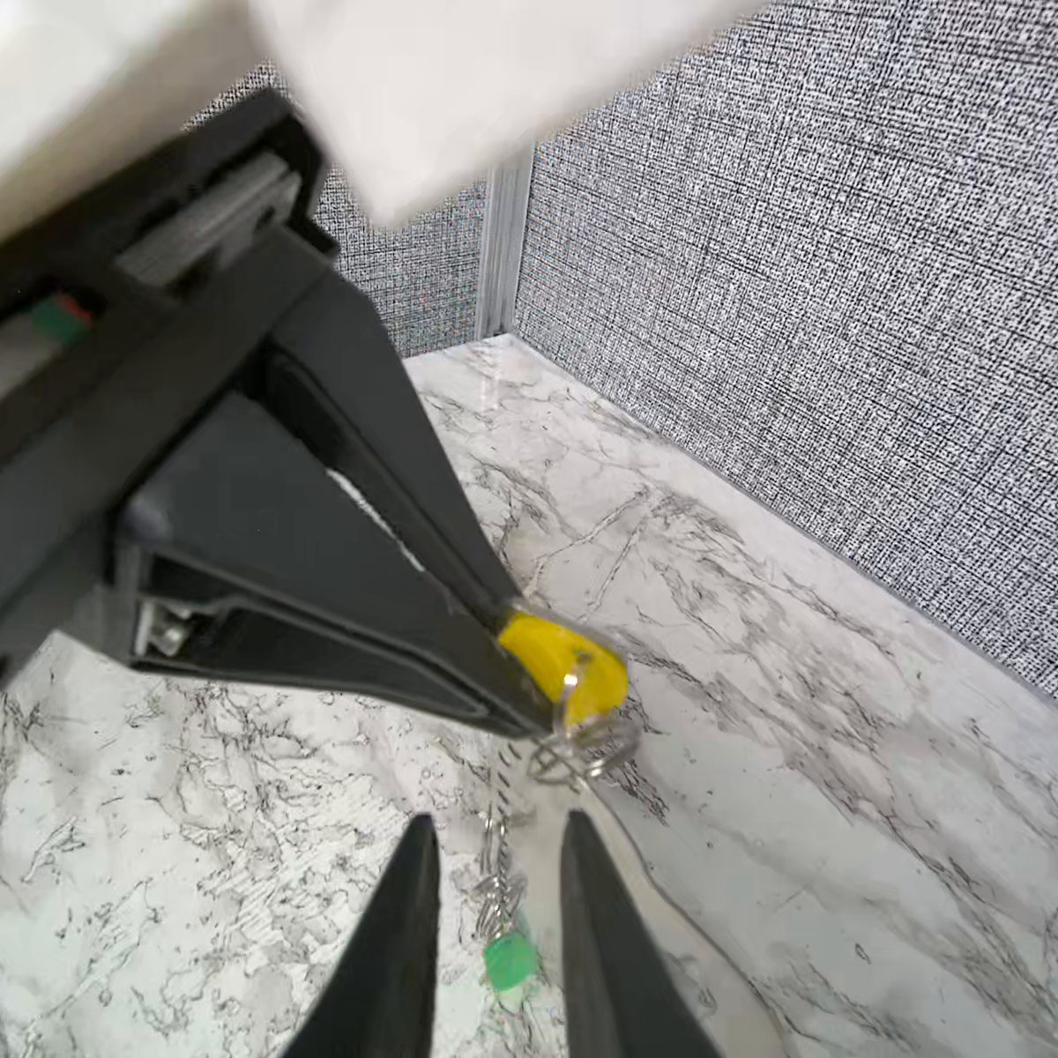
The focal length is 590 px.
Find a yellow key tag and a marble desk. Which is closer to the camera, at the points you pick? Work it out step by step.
Yellow key tag: at (562, 672), depth ≈ 10.1 cm
Marble desk: at (875, 826), depth ≈ 36.8 cm
Compare the depths: 10.1 < 36.8
Closer: yellow key tag
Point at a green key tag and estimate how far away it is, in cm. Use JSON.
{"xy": [509, 963], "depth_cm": 29.5}
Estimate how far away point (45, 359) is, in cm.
6.5
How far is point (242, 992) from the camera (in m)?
0.275
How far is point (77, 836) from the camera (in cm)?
31.4
